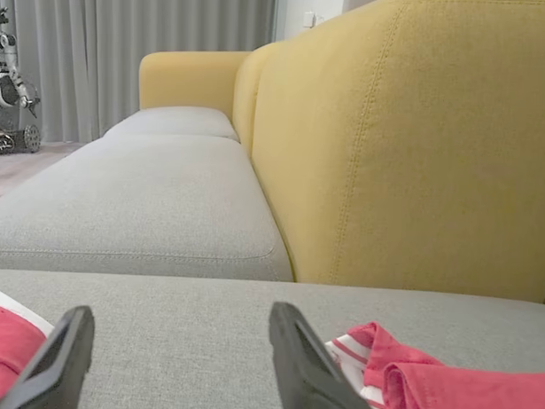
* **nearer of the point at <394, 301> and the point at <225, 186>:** point at <394, 301>
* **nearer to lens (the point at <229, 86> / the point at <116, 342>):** point at <116, 342>
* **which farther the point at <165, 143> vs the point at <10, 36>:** point at <10, 36>
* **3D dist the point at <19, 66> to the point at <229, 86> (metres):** 1.66
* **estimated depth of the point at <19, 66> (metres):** 3.13
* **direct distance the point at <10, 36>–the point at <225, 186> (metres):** 3.05
